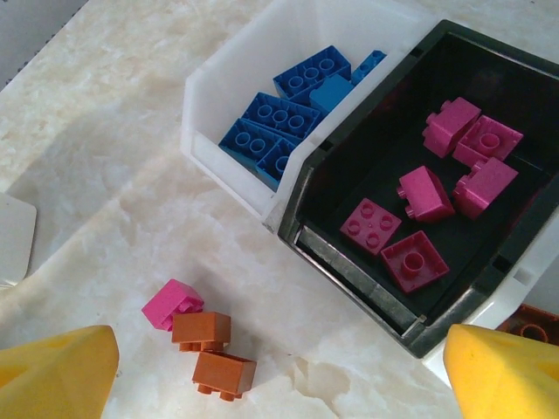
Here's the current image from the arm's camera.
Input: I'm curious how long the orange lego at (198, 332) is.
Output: Probably 4.0 cm.
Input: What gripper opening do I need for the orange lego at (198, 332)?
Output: Probably around 2.5 cm.
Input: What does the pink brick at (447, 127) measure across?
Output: roughly 2.6 cm
